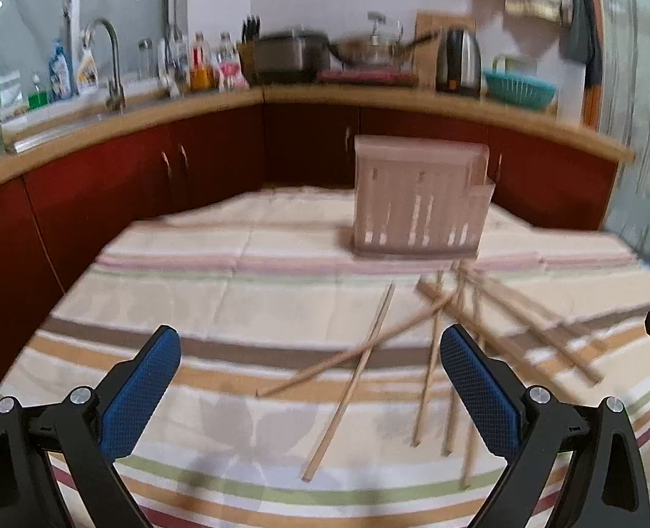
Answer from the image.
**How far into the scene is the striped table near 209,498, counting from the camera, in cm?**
17

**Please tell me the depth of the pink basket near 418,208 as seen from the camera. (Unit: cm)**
37

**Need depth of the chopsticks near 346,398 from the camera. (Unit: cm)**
25

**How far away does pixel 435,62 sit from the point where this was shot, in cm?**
100

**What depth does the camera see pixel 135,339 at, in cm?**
29

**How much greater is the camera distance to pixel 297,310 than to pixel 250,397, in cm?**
9

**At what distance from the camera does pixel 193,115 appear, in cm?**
73

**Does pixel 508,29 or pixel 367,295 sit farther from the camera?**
pixel 508,29

